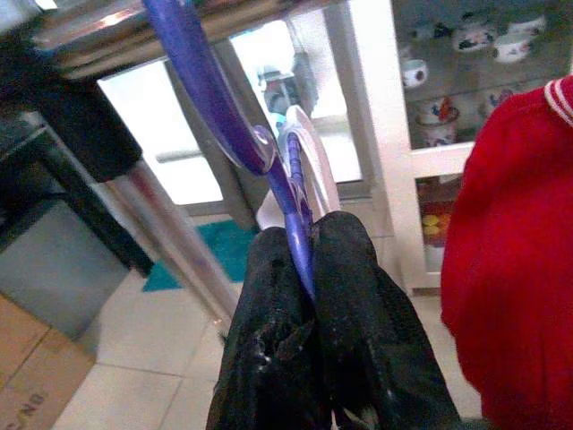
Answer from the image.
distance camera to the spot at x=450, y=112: 67.7 centimetres
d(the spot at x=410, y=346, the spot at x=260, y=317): 2.5 centimetres
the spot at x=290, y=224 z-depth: 8.1 centimetres
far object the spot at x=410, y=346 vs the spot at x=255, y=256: the spot at x=255, y=256
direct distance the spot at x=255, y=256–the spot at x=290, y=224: 1.1 centimetres
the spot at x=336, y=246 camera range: 7.5 centimetres
